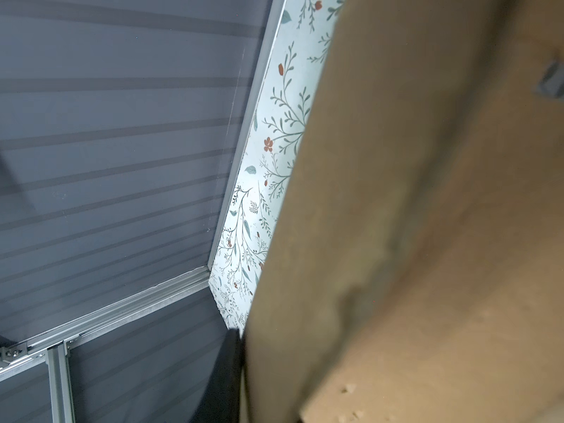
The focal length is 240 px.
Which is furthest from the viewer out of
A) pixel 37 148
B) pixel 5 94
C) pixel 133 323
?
pixel 133 323

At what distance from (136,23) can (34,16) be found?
7.5 centimetres

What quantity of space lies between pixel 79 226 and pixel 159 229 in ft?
0.450

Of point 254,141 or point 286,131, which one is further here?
point 254,141

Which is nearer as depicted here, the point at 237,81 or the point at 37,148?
the point at 37,148

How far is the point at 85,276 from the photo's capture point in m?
0.408

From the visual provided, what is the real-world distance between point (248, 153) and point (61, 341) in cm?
58.5

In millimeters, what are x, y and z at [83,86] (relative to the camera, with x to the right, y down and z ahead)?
(-195, -115, 203)

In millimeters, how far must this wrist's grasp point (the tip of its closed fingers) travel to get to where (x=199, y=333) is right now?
622

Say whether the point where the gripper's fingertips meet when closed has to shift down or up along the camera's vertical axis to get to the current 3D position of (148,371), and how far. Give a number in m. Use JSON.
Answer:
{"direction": "down", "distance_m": 0.307}

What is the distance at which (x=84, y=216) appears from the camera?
0.310 meters

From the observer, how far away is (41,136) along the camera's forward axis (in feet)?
0.685

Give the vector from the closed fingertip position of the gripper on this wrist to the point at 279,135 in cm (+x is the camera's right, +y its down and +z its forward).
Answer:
(1.0, -13.2, 18.4)

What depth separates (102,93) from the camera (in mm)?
218

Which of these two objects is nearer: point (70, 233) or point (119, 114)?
point (119, 114)

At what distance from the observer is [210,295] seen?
686 millimetres

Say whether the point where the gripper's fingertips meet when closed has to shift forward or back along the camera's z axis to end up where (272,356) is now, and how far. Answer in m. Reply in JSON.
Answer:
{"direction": "back", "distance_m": 0.023}

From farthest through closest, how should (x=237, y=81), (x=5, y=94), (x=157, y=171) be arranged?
(x=157, y=171) → (x=237, y=81) → (x=5, y=94)

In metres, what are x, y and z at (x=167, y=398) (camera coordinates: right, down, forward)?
(-0.265, 0.400, 0.518)

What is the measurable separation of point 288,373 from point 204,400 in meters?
0.023

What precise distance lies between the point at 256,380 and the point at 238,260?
1.297 feet

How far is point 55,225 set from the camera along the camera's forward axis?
292 millimetres

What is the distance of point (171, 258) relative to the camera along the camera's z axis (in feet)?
1.796

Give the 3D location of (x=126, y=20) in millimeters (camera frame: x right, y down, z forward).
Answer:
(-140, -161, 190)

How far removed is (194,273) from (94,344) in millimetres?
277

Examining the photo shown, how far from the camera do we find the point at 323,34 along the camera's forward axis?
20.5 centimetres

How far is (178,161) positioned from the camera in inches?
13.53
